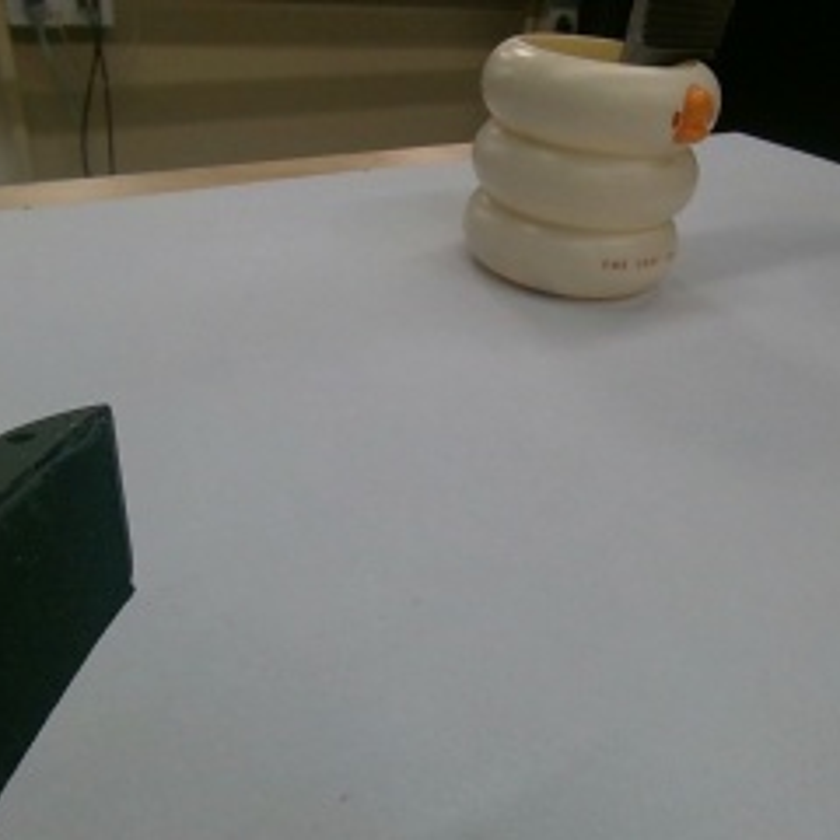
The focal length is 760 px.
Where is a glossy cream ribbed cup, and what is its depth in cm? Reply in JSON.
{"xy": [582, 155], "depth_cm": 31.2}
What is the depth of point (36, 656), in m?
0.07
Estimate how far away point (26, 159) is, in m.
1.41
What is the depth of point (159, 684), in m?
0.16
